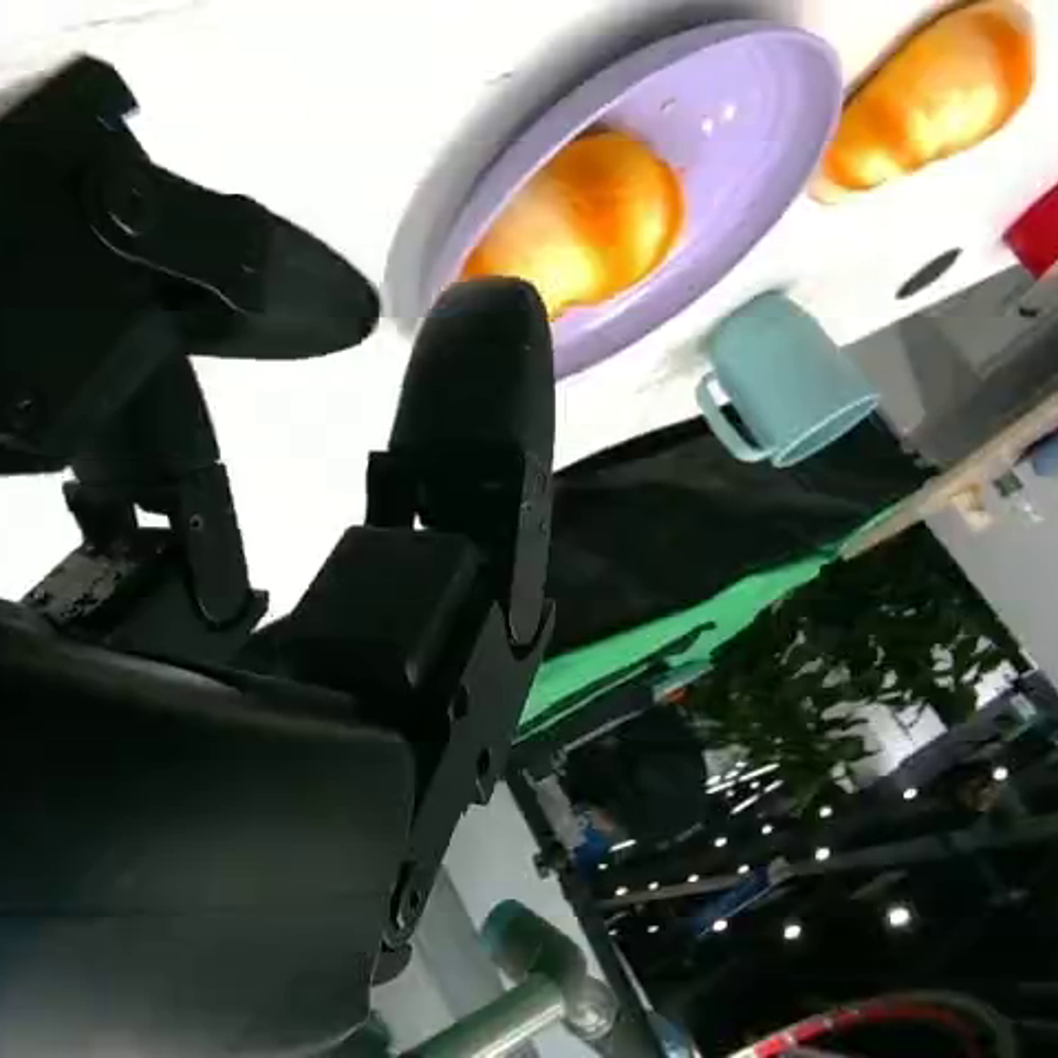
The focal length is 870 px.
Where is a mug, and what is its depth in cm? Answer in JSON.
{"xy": [792, 384], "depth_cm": 54.0}
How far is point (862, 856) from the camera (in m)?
4.69
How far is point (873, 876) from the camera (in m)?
4.82
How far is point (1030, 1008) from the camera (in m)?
4.34
